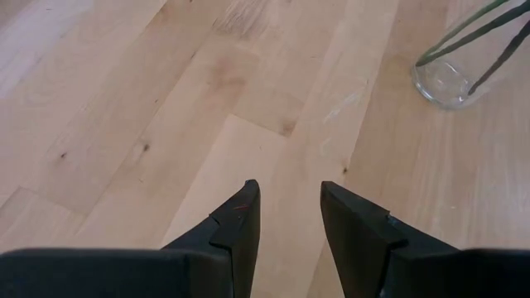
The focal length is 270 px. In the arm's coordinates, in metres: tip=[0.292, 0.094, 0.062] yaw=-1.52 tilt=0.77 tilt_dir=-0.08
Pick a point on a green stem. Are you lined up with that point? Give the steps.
Green stem: at (444, 40)
Going straight down, the gripper lands at: (269, 224)
Offset right in the picture ≈ 0.164 m
Offset up in the picture ≈ 0.170 m
Picture right, in the arm's axes = (cos(yaw), sin(yaw)) = (cos(-1.52), sin(-1.52)) = (0.051, -0.999)
Picture up, in the arm's axes = (-sin(yaw), cos(yaw)) = (0.999, 0.051)
Move = offset right × picture right + offset up × picture up = 0.164 × (0.051, -0.999) + 0.170 × (0.999, 0.051) = (0.178, -0.155) m
Target = tip + move = (0.292, 0.094) + (0.178, -0.155) = (0.470, -0.061) m
Distance to move = √(0.178² + (-0.155)²) = 0.236 m
Lined up (within 0.02 m)? 0.236 ≥ 0.02, so no
